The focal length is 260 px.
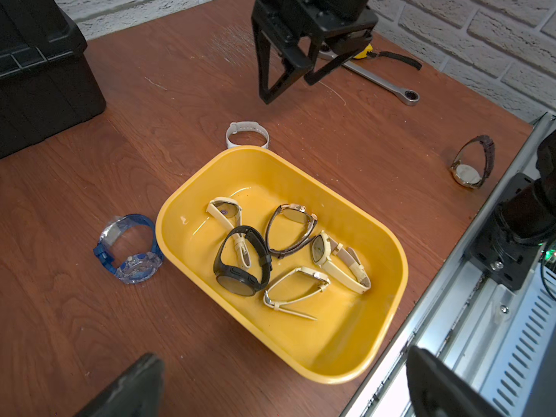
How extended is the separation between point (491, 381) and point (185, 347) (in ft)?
1.056

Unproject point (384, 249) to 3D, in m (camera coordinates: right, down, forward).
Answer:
(0.117, 0.043, 0.277)

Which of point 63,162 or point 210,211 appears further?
point 63,162

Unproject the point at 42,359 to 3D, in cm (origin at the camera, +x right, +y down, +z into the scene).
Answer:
(-22.8, 13.7, 25.7)

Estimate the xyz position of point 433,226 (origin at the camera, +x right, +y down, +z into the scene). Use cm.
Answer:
(21.9, 2.4, 35.4)

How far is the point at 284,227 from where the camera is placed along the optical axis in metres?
0.331

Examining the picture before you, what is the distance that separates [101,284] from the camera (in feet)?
0.965

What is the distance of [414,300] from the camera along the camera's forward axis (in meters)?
0.302

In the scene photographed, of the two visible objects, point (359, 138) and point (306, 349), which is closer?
point (306, 349)

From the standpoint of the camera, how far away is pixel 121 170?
1.215 feet

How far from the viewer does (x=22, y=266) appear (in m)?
0.300

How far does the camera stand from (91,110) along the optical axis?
1.311 ft

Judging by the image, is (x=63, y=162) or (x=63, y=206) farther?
(x=63, y=162)

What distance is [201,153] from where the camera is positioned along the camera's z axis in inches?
15.46

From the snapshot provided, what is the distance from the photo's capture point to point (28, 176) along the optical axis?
35.6cm

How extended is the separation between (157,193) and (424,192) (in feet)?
1.261

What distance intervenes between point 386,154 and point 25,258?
0.495 m

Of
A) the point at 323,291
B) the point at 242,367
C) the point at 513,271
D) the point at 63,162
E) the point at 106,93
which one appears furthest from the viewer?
the point at 106,93

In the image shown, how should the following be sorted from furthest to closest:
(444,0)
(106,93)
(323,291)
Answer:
(444,0) > (106,93) > (323,291)

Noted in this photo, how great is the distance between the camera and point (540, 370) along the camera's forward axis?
26.8cm

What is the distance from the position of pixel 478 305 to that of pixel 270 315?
0.251m

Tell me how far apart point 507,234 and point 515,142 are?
0.219 meters

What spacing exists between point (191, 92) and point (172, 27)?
0.683ft
